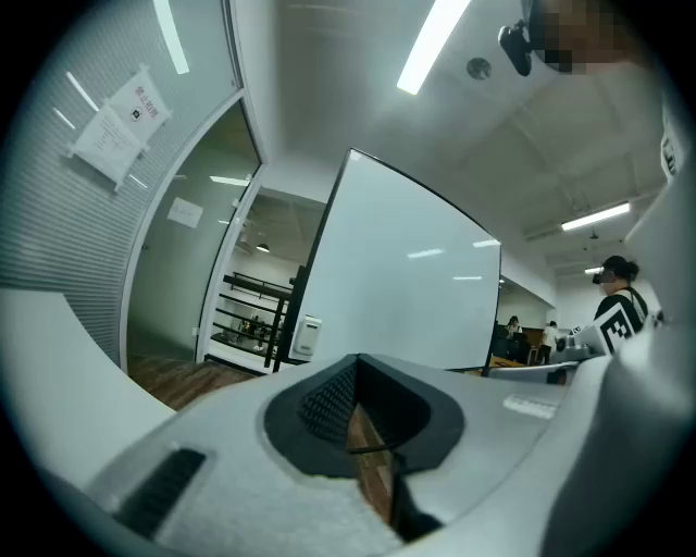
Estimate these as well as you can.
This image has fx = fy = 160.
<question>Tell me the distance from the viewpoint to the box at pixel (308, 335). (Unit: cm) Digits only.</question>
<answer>47.7</answer>
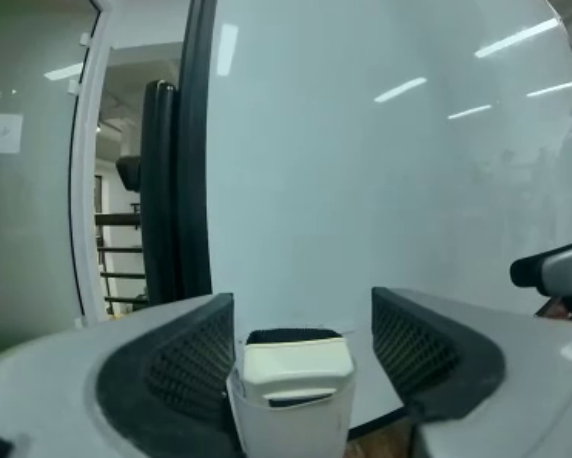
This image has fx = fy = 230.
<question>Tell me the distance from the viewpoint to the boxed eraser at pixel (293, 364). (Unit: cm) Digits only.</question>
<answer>11.3</answer>
